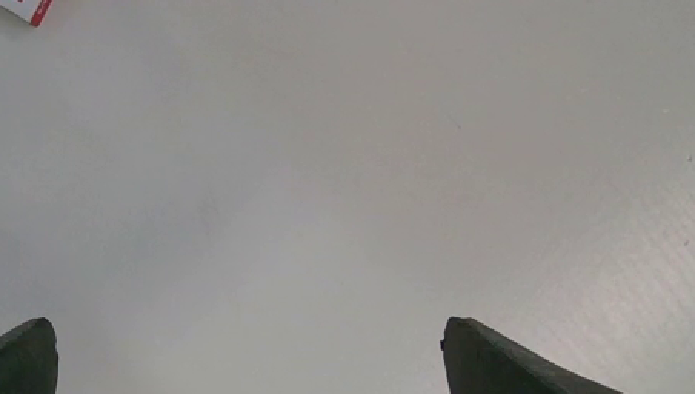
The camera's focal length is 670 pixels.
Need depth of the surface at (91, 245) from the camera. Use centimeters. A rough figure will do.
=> It's 25 centimeters away.
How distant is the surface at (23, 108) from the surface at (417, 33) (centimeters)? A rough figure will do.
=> Around 15 centimeters.
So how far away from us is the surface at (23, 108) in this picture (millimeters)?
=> That's 250 millimeters.
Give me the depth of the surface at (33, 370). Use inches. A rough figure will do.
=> 5 inches or so.
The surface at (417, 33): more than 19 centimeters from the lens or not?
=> yes
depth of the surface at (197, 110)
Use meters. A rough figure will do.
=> About 0.26 meters from the camera.
